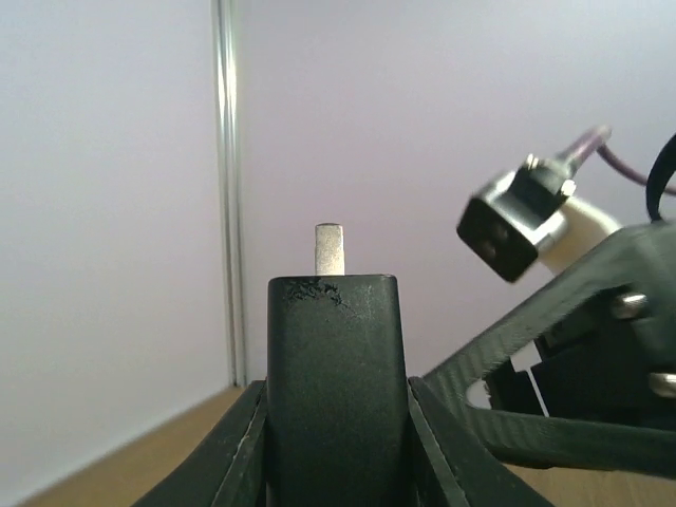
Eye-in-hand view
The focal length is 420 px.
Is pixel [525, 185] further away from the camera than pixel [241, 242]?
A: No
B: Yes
A: No
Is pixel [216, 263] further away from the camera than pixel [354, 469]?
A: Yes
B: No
A: Yes
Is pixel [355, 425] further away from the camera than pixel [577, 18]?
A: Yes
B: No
B: No
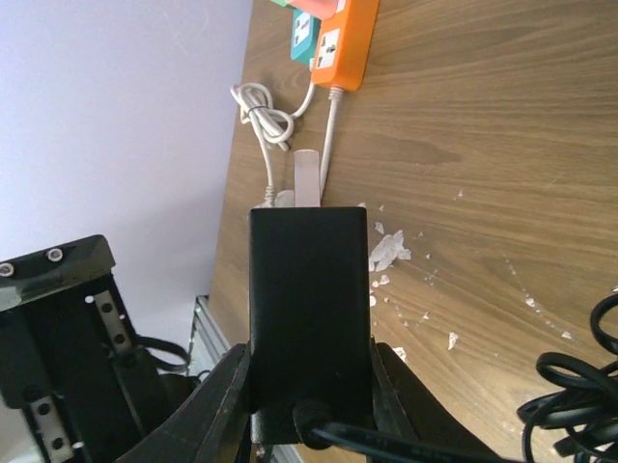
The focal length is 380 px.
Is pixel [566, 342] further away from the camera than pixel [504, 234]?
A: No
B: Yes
A: No
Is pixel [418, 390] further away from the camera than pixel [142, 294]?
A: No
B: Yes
A: No
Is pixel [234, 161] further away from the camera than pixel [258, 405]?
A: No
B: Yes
B: Yes
